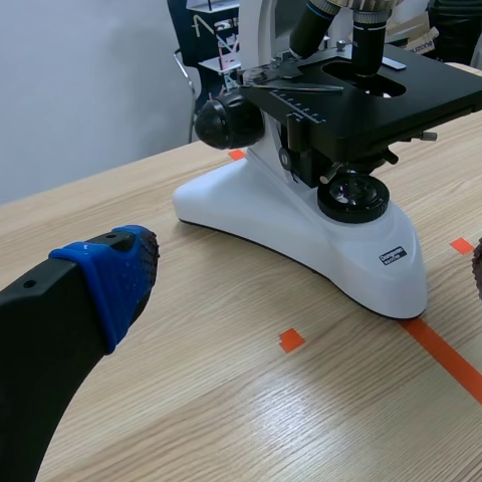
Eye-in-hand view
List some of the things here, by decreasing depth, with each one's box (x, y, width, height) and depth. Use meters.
1. black office chair: [168, 0, 70, 111]; 1.256 m
2. orange tape square: [450, 238, 24, 17]; 0.419 m
3. orange tape square: [279, 328, 26, 25]; 0.345 m

